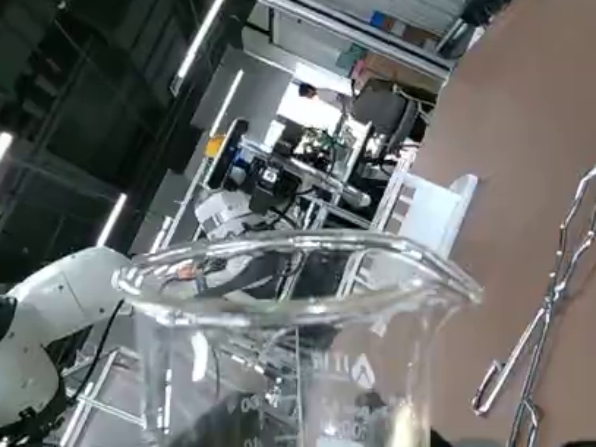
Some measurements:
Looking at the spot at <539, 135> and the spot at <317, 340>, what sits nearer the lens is the spot at <317, 340>.
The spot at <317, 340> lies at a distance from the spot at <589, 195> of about 37.2 cm.
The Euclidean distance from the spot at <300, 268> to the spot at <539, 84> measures 56.1 cm.
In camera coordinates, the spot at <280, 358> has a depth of 11.2 cm.
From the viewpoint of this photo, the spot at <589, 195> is 41.1 cm away.
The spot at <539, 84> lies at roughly 63.0 cm from the camera.
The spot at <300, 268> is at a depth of 17.5 cm.
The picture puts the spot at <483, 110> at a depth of 82.5 cm.
